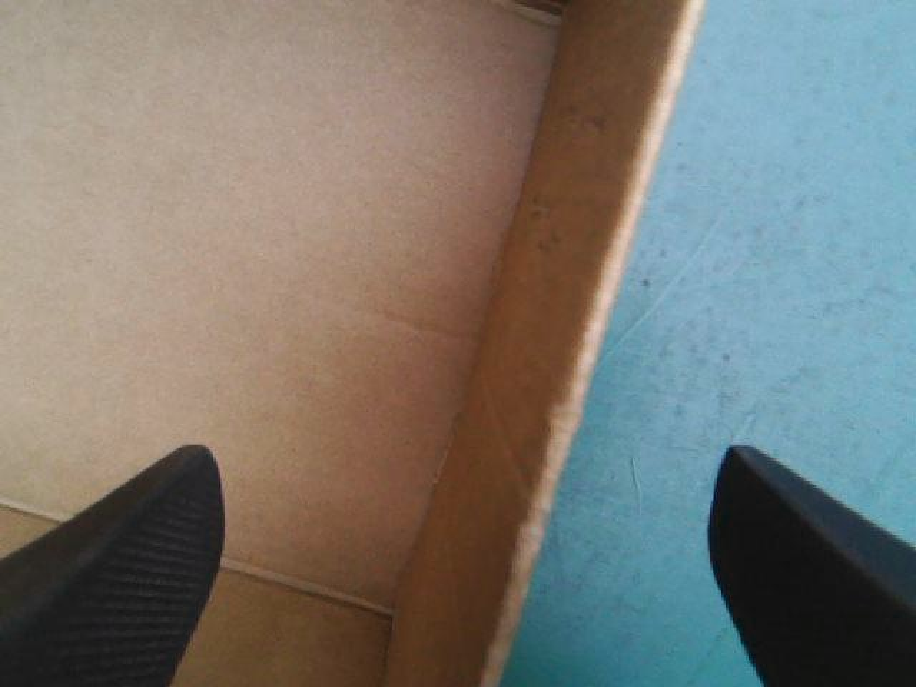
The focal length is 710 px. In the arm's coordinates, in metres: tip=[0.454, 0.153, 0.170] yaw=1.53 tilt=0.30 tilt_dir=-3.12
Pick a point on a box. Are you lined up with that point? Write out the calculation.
Box: at (262, 265)
Going straight down, the gripper lands at: (465, 422)
Offset right in the image ~ -0.059 m
Offset up in the image ~ 0.039 m
Image right, in the arm's axes = (cos(yaw), sin(yaw)) = (cos(1.53), sin(1.53)) = (0.041, 0.999)
Image up, in the arm's axes = (-sin(yaw), cos(yaw)) = (-0.999, 0.041)
Move = offset right * image right + offset up * image up = -0.059 * (0.041, 0.999) + 0.039 * (-0.999, 0.041) = (-0.041, -0.057) m
Target = tip + move = (0.454, 0.153) + (-0.041, -0.057) = (0.413, 0.096) m
Distance to move = sqrt((-0.041)**2 + (-0.057)**2) = 0.070 m
Lined up (within 0.02 m)? 0.070 >= 0.02, so no
